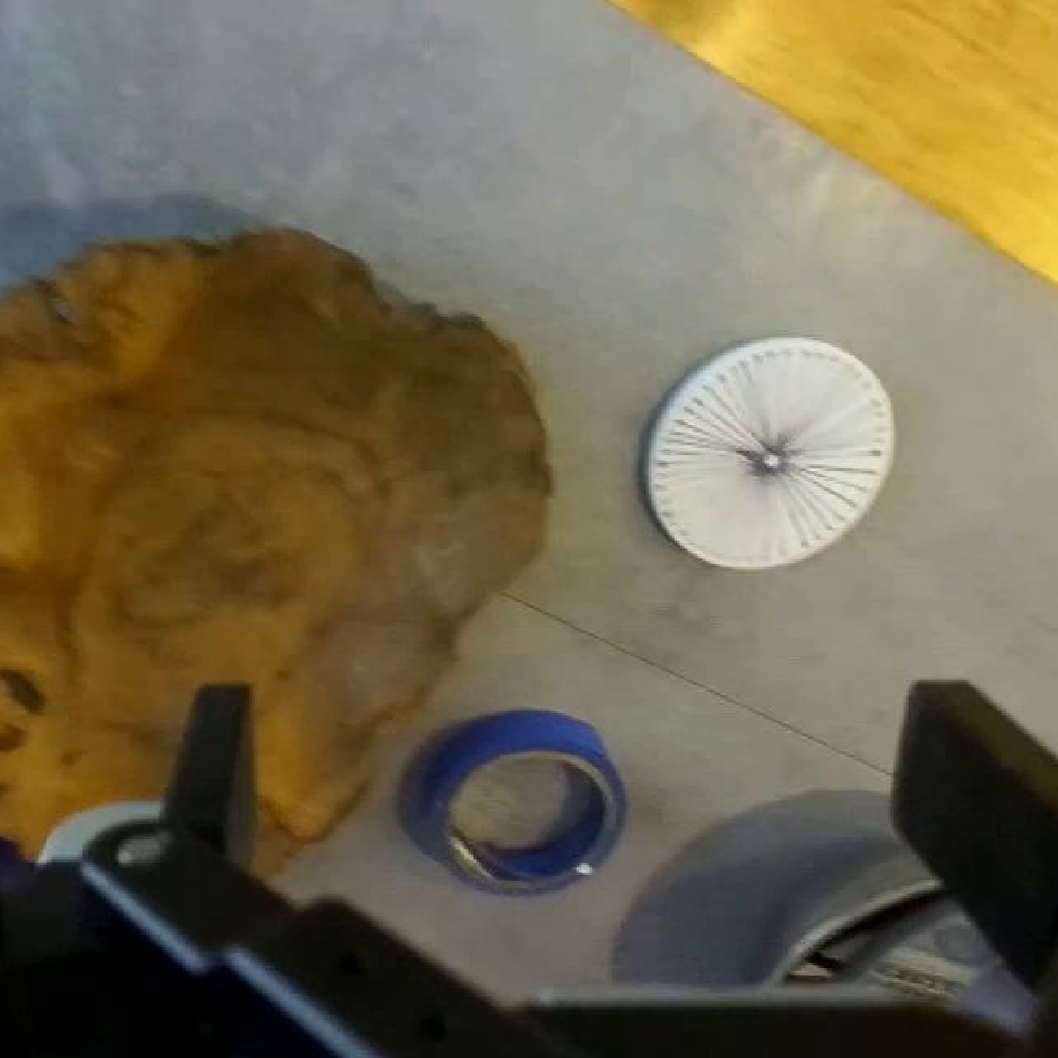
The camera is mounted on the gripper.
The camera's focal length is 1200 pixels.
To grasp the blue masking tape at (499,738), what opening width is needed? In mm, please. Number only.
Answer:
107
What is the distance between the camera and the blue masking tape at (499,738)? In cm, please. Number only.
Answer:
56.0
